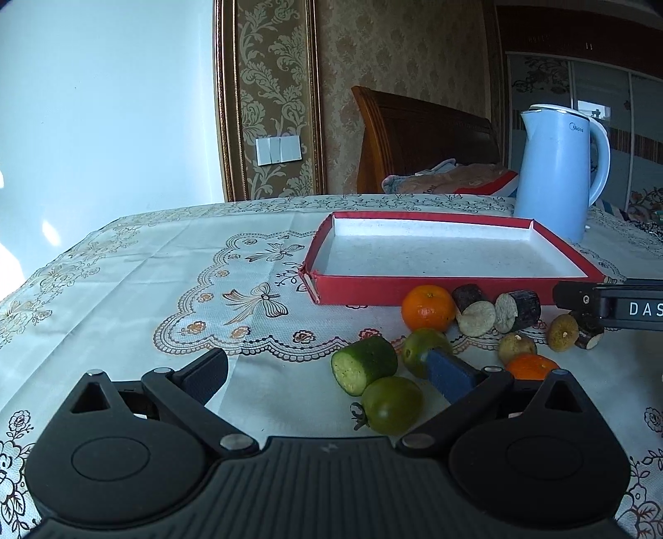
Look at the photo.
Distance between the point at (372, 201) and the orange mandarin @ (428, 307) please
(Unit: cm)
44.1 centimeters.
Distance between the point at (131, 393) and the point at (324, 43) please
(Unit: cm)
133.3 centimeters.
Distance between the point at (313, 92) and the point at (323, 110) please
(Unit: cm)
12.5 centimeters.
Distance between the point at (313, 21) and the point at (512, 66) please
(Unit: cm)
316.1 centimeters.
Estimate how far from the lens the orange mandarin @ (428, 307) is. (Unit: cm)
22.7 centimeters.
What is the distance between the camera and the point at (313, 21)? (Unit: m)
0.866 meters.
